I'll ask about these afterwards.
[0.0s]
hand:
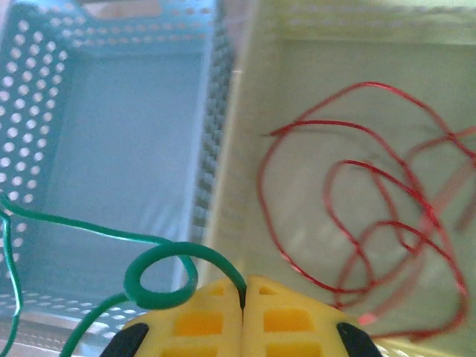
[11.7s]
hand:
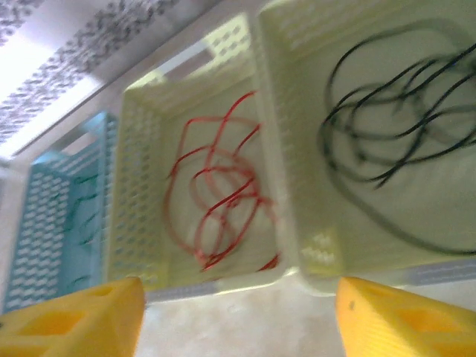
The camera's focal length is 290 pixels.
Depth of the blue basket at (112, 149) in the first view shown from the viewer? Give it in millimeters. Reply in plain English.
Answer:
The depth is 311 millimeters.
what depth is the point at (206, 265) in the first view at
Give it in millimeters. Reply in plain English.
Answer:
It's roughly 187 millimeters from the lens.
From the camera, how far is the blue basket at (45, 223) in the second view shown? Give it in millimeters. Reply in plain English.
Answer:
I'd estimate 482 millimeters.
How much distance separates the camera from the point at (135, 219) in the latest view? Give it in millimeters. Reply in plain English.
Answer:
360 millimeters from the camera.
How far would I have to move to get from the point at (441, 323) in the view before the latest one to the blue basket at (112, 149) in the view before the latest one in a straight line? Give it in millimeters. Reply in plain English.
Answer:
Estimated: 336 millimeters.
